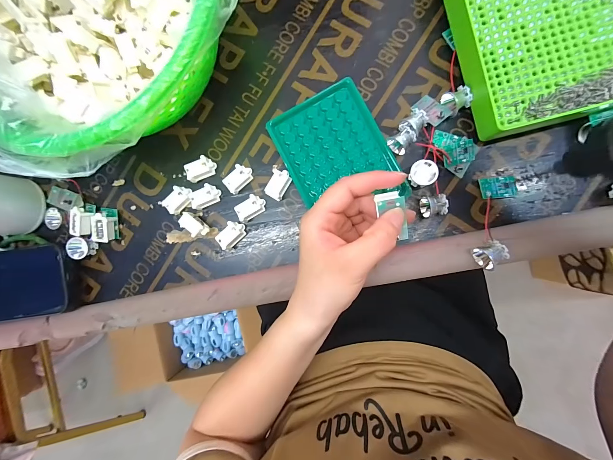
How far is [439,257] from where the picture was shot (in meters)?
0.237

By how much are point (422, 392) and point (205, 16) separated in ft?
1.235

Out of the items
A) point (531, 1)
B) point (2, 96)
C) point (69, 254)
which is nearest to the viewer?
point (2, 96)

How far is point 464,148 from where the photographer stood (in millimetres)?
241

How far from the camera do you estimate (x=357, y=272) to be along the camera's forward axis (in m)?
0.178

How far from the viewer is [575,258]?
68.0cm

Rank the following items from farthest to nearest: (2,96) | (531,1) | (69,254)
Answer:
1. (69,254)
2. (531,1)
3. (2,96)

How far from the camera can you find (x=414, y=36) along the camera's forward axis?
0.833 ft

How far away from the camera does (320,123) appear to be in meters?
0.263

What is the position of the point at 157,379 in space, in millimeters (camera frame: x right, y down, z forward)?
(-602, 604, 1072)

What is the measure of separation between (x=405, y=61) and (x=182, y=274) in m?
0.309

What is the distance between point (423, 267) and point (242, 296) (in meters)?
0.174

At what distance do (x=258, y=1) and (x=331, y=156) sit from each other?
18.1 cm

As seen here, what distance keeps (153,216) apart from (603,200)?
428 millimetres

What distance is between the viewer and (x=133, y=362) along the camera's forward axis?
3.361 ft

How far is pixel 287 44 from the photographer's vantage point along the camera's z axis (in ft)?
0.890

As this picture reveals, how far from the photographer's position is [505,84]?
0.232 m

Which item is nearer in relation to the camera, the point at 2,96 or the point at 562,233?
the point at 2,96

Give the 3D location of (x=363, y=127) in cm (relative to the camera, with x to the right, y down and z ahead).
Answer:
(5.5, -10.0, 25.7)

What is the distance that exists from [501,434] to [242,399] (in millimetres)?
236

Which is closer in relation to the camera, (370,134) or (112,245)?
(370,134)

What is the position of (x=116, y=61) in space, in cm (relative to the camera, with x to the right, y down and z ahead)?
(-17.1, -15.2, 23.8)
